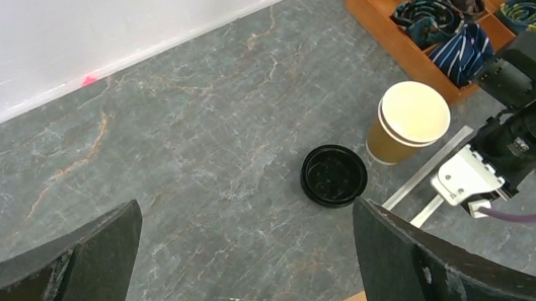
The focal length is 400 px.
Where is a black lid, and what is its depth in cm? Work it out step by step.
Position in the image: (332, 173)
Edges: (301, 176), (366, 176)
Size in pixels = 366 - 301 = 65 px
True size ≈ 9.0 cm
Distance = focal length * true size / size in pixels = 400 * 9.0 / 65 = 55.4 cm
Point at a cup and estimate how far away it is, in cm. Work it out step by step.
Position in the image: (413, 117)
Edges: (366, 141), (442, 98)
Size in pixels = sqrt((442 - 366)^2 + (141 - 98)^2) = 87 px
True size ≈ 11.6 cm
Distance = focal length * true size / size in pixels = 400 * 11.6 / 87 = 53.3 cm
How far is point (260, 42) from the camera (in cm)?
66.6
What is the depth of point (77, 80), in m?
0.602
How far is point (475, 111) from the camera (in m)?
0.643
